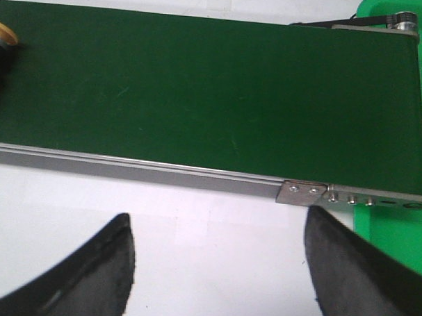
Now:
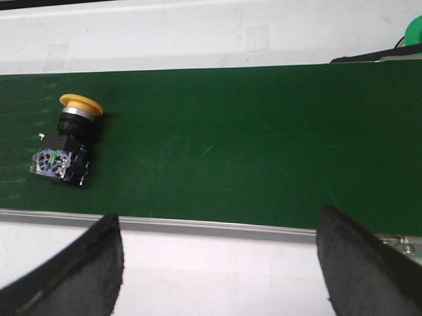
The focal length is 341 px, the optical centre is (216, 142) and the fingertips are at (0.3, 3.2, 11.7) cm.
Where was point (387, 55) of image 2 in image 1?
[339, 24]
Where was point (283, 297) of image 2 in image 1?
[219, 242]
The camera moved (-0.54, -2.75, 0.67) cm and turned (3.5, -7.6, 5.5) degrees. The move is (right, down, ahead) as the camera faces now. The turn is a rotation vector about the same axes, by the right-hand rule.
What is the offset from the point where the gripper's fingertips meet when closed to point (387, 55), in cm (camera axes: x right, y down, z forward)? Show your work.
Same point in image 1: (339, 24)
Lens distortion: small
With the camera's turn undone = (339, 24) rotated by (-3.5, 7.6, -5.5) degrees = (378, 27)
Shift in y = 27 - 55 = -28 px
Pixels from centre = 27 - 142 = -115 px
Depth = (focal length * move down - pixels from centre * move ahead) / shift = (341 * (-2.75) - (-115) * 0.67) / (-28) = (-937.75 - (-77.05)) / (-28) = -860.7 / (-28) = 30.7 cm
Right of the camera: about 15.3 cm
Down from the camera: about -7.7 cm
From the fingertips = (right, down, depth) - fingertips = (15.3, -7.7, 30.7) - (0.3, 3.2, 11.7) = (15.0, -10.9, 19.0) cm
Between the fingers? no
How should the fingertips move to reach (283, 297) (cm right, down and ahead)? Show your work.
Same point in image 1: (219, 242)
Lens distortion: small
With the camera's turn undone = (219, 242) rotated by (-3.5, 7.6, -5.5) degrees = (276, 263)
Shift in y = 263 - 297 = -34 px
Pixels from centre = 263 - 142 = 121 px
Depth = (focal length * move down - pixels from centre * move ahead) / shift = (341 * (-2.75) - 121 * 0.67) / (-34) = (-937.75 - 81.07) / (-34) = -1018.82 / (-34) = 30.0 cm
Right of the camera = (x - centre x) * depth / focal length = (283 - 216) * 30.0 / 341 = 5.9 cm
Down from the camera = (y - centre y) * depth / focal length = (297 - 142) * 30.0 / 341 = 13.6 cm
From the fingertips = (right, down, depth) - fingertips = (5.9, 13.6, 30.0) - (0.3, 3.2, 11.7) = (5.6, 10.4, 18.3) cm
Between the fingers? no
